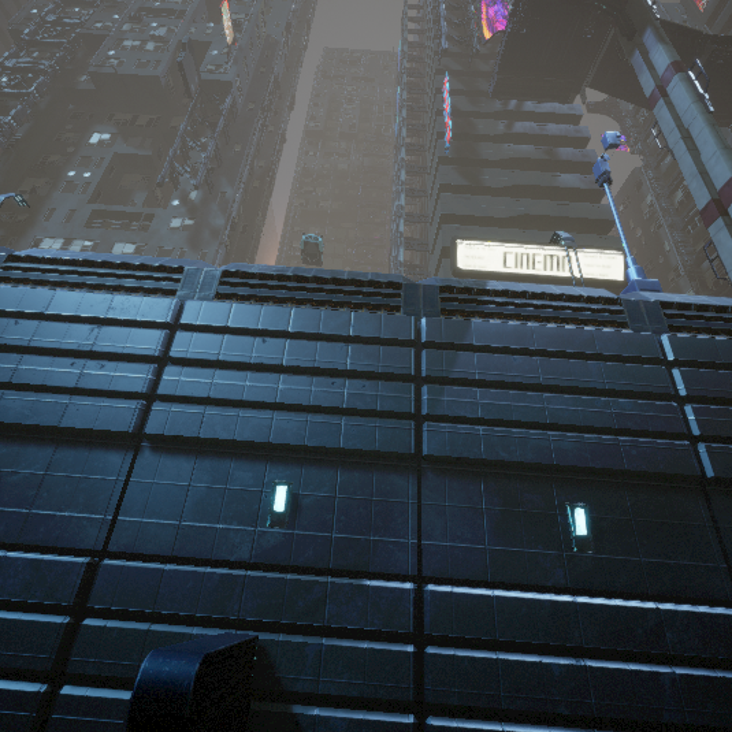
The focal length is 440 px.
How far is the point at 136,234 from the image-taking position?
30.5 metres

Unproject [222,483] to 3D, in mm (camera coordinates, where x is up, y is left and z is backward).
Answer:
(-2407, 2965, -9017)

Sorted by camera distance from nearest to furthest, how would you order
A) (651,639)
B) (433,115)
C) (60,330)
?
(651,639) < (60,330) < (433,115)

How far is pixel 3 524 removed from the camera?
8.43m

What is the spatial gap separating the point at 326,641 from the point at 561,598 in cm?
431

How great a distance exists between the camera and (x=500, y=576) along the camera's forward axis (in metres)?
8.50

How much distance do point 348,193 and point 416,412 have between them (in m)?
66.3

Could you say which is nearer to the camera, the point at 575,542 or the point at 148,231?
the point at 575,542

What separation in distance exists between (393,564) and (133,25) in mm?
51237

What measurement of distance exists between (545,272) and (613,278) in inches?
164

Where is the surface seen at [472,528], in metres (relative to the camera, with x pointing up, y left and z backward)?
(-3.22, -2.11, -8.88)

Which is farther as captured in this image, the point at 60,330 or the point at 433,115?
the point at 433,115

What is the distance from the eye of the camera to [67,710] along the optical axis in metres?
7.04

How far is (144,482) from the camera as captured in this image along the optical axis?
29.4ft

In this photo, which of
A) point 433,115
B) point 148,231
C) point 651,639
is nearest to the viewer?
point 651,639

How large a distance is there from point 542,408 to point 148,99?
139ft

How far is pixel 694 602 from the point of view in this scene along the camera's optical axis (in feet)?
28.5

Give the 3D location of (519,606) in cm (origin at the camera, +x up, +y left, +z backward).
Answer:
(-431, -274, -809)

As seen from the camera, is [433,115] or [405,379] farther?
[433,115]

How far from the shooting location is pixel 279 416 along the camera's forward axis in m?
9.54

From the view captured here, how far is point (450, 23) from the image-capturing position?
42299 mm

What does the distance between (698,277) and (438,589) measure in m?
38.2

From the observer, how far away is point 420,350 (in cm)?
1076
